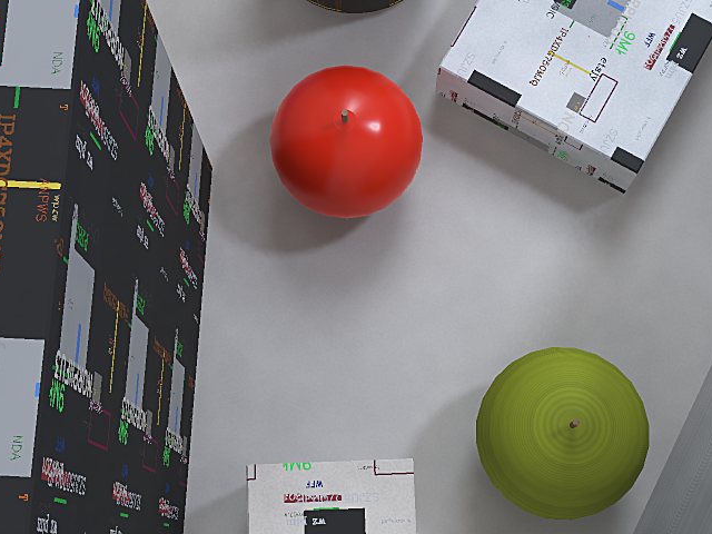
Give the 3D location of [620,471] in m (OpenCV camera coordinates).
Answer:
(0.102, 0.079, 0.553)

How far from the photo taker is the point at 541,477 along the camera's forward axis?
550mm

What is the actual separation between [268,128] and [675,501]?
0.794 feet

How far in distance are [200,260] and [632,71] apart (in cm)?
20.2

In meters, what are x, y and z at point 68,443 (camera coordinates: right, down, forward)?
(-0.075, 0.046, 0.371)

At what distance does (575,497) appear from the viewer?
0.55m

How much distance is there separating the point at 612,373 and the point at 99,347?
0.774 ft

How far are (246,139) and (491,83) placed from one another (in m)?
0.11

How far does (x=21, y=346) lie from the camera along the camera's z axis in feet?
1.12

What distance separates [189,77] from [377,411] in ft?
0.57

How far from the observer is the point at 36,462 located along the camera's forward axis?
33.7 centimetres

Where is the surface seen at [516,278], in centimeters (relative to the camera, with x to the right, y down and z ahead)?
(7.0, 0.5, 62.5)

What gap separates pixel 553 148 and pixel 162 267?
20.1cm

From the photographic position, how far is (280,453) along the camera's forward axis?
610mm

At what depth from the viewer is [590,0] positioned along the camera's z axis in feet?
2.02

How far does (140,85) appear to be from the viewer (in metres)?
0.45

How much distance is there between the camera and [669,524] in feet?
1.74

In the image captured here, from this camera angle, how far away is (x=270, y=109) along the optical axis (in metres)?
0.64
